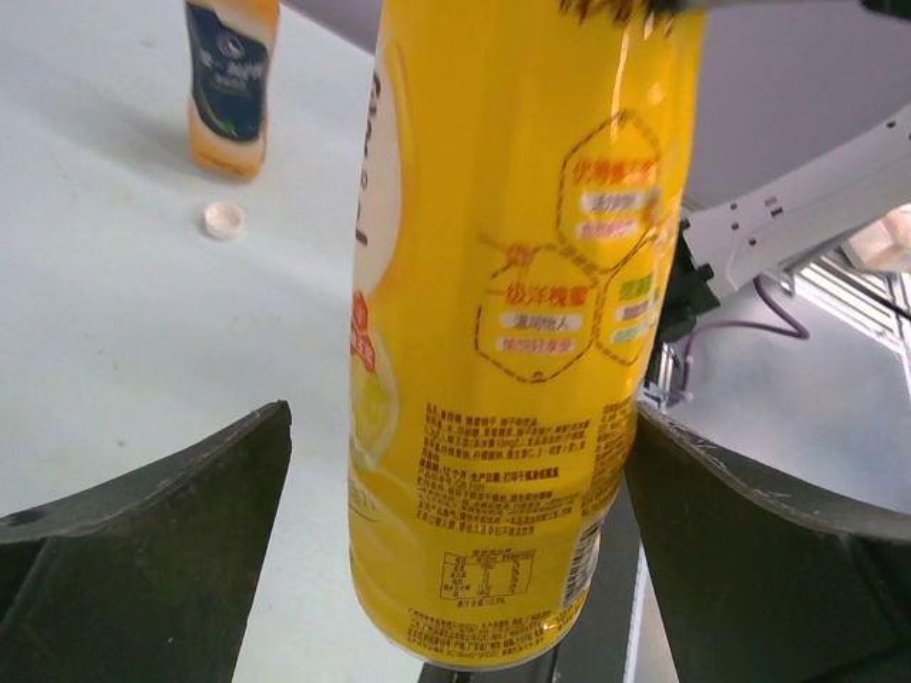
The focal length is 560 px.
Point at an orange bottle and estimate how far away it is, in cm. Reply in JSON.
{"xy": [231, 86], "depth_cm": 41.4}
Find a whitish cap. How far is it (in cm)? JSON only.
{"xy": [224, 219], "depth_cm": 47.4}
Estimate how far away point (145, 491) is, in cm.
8.7
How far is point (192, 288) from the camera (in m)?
0.440
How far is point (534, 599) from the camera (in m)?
0.121
